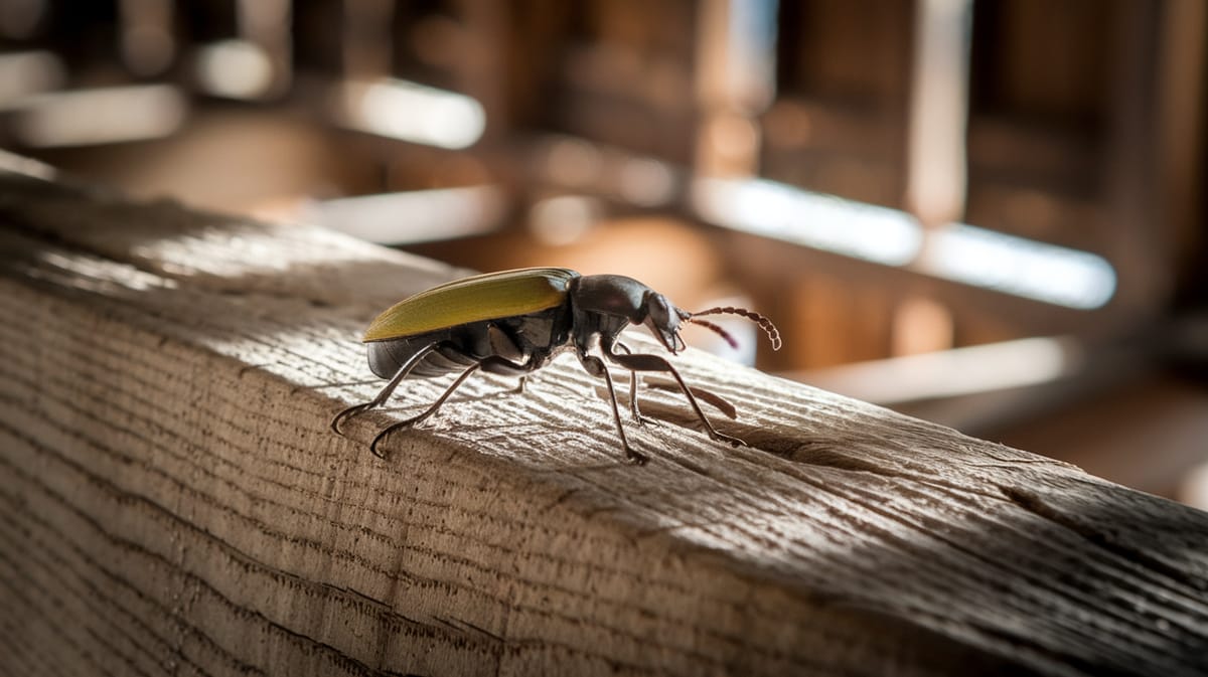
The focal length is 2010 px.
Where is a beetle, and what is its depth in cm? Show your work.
Position in the image: (531, 337)
Opposite edges: (363, 340), (773, 326)
Span in pixels = √((773 - 363)² + (340 - 326)²) = 410 px
True span ≈ 2.3 cm
Distance from the camera = focal length · true span / span in pixels = 2010 · 2.3 / 410 = 11.3 cm
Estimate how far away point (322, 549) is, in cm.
9.7
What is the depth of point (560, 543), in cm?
8.8
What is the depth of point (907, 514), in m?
0.090
